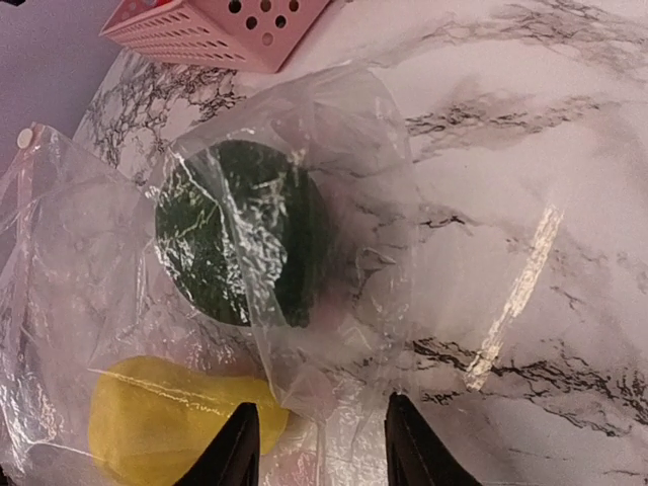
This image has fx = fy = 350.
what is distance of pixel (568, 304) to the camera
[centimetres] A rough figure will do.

9 cm

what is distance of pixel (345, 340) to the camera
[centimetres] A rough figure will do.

13 cm

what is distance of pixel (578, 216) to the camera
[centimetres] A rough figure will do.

10 cm

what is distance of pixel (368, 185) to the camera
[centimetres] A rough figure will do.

15 cm

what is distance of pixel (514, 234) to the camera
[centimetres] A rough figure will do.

11 cm

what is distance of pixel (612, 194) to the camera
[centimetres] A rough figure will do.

9 cm

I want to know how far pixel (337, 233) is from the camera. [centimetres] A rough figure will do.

15 cm

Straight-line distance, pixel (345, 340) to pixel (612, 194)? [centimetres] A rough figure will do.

12 cm

